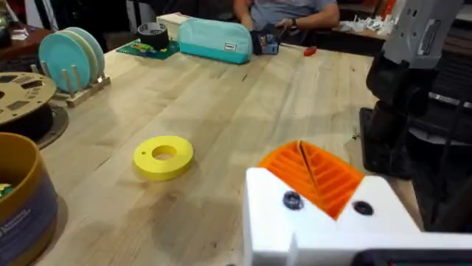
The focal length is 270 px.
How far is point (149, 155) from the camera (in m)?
0.406
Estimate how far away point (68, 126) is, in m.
0.483
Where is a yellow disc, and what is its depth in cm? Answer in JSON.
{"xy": [163, 156], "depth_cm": 42.6}
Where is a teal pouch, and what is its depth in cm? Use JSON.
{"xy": [217, 40], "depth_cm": 76.1}
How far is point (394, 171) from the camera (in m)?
0.417
